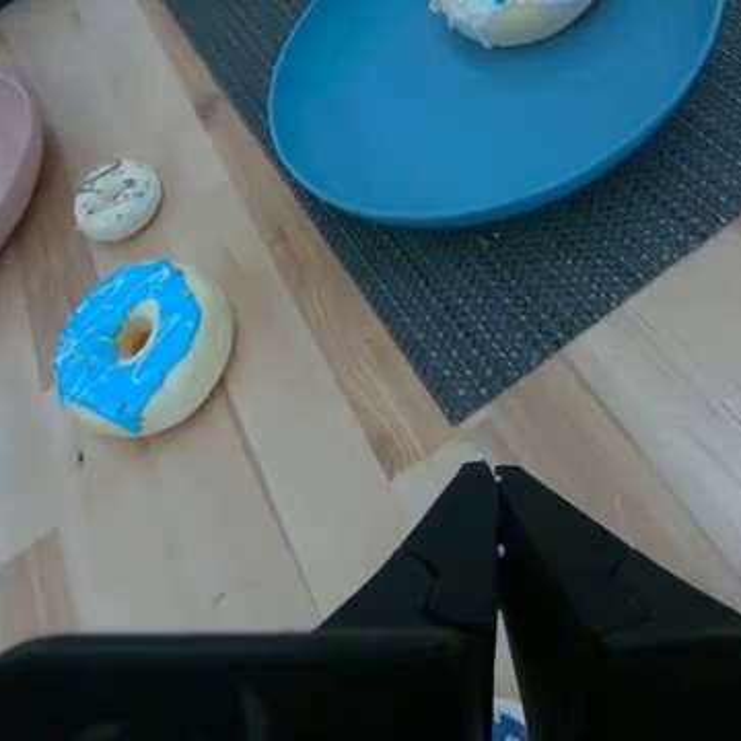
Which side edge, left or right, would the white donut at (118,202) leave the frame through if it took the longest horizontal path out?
Right.
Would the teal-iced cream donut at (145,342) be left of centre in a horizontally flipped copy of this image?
No.
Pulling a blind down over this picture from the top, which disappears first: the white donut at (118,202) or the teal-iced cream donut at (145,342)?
The white donut.
